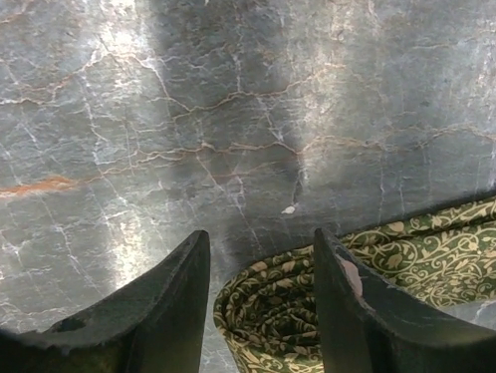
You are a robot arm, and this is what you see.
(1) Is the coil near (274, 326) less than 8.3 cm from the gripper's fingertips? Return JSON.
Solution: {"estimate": true}
